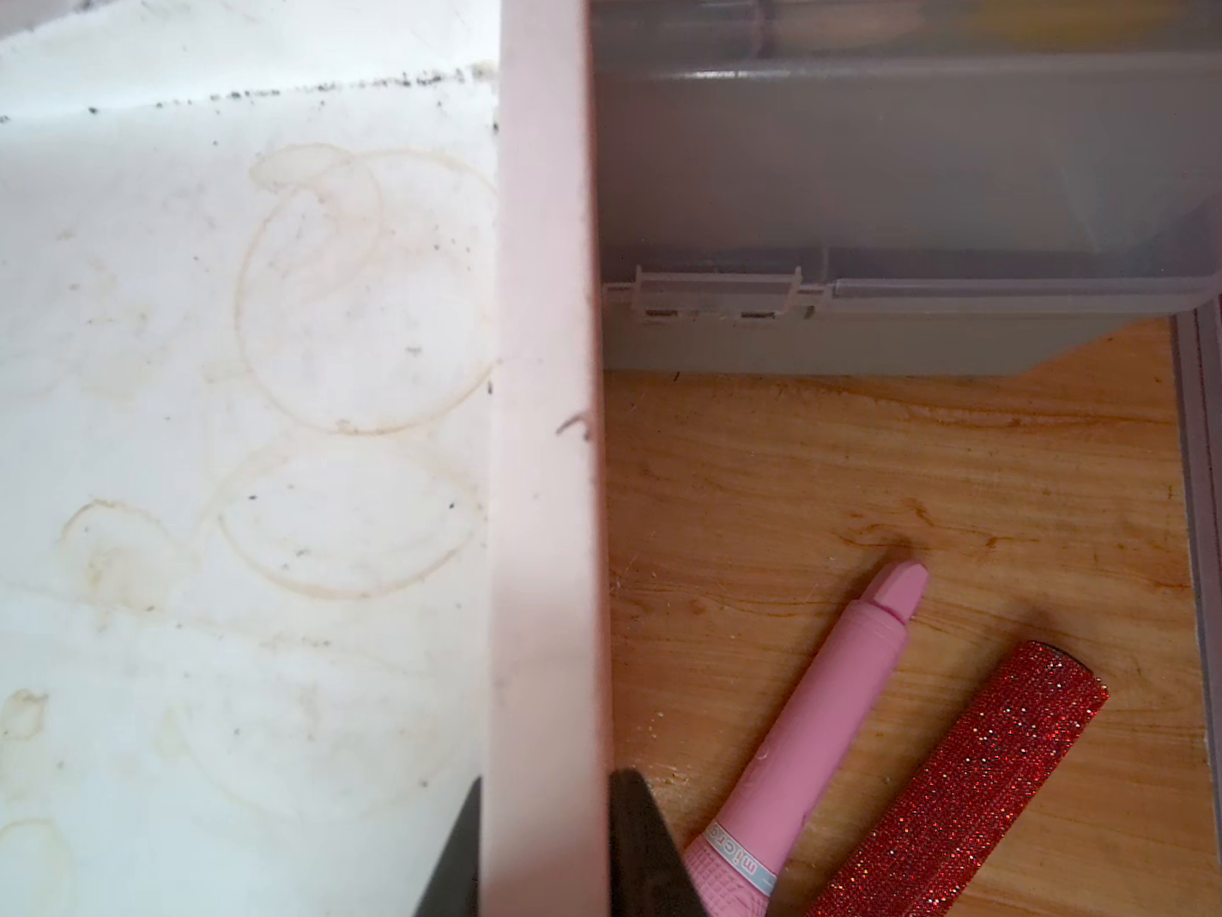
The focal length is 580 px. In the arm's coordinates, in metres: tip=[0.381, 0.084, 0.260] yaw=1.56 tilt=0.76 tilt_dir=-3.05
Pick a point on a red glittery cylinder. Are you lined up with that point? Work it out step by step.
Red glittery cylinder: pixel (874, 915)
Where the gripper would land, going straight down: (565, 806)
Error right in the picture ≈ 0.122 m
Error up in the picture ≈ -0.082 m
Picture right, in the arm's axes = (cos(yaw), sin(yaw)) = (cos(1.56), sin(1.56)) = (0.011, 1.000)
Picture up, in the arm's axes = (-sin(yaw), cos(yaw)) = (-1.000, 0.011)
Move = error right × picture right + error up × picture up = 0.122 × (0.011, 1.000) + (-0.082) × (-1.000, 0.011) = (0.083, 0.121) m
New position = tip + move = (0.381, 0.084) + (0.083, 0.121) = (0.464, 0.205) m
Length of the move = √(0.083² + 0.121²) = 0.147 m
Lined up (within 0.02 m)? 0.147 ≥ 0.02, so no
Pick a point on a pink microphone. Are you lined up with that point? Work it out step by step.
Pink microphone: pixel (737, 855)
Where the gripper would land, going straight down: (565, 806)
Error right in the picture ≈ 0.063 m
Error up in the picture ≈ -0.061 m
Picture right, in the arm's axes = (cos(yaw), sin(yaw)) = (cos(1.56), sin(1.56)) = (0.011, 1.000)
Picture up, in the arm's axes = (-sin(yaw), cos(yaw)) = (-1.000, 0.011)
Move = error right × picture right + error up × picture up = 0.063 × (0.011, 1.000) + (-0.061) × (-1.000, 0.011) = (0.062, 0.062) m
New position = tip + move = (0.381, 0.084) + (0.062, 0.062) = (0.443, 0.146) m
Length of the move = √(0.062² + 0.062²) = 0.088 m
Lined up (within 0.02 m)? 0.088 ≥ 0.02, so no
